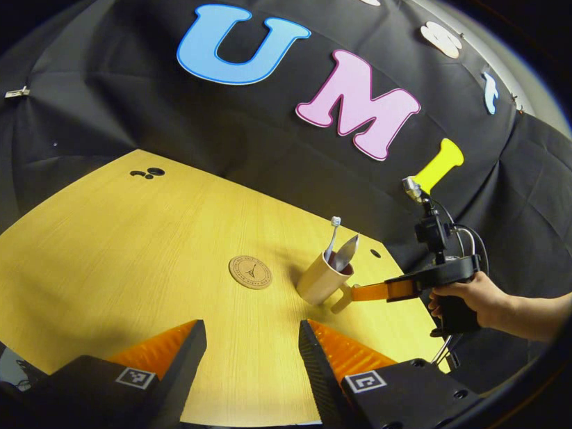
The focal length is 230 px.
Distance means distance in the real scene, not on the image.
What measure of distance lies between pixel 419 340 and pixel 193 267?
0.641m

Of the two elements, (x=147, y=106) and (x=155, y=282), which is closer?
(x=155, y=282)

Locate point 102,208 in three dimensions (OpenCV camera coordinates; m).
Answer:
(-0.352, -0.021, 0.324)

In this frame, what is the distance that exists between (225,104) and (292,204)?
1.506 ft

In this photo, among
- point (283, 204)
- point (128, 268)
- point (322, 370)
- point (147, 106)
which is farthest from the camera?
point (283, 204)

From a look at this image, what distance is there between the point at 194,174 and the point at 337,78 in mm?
555

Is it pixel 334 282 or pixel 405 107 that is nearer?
pixel 334 282

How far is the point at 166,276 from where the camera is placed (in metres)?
0.293

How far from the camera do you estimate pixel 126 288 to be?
231mm

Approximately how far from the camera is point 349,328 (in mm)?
391

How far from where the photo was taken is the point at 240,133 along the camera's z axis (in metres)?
0.619

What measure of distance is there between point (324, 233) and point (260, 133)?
1.405 feet

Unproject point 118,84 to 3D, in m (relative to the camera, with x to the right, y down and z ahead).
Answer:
(-0.456, -0.445, 0.395)

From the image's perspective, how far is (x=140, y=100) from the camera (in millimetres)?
465

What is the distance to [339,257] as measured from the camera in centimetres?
41.7

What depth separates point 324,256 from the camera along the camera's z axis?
0.421 metres

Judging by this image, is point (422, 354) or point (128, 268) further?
point (422, 354)

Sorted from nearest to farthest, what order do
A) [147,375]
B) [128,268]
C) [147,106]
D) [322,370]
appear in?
[147,375] → [322,370] → [128,268] → [147,106]

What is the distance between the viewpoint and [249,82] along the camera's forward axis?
1.670ft

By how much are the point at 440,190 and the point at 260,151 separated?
0.752 m

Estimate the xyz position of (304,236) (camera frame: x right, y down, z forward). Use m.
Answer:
(0.057, 0.075, 0.659)

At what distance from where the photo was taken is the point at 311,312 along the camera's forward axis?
1.269ft

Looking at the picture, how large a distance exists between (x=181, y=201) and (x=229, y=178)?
0.874ft
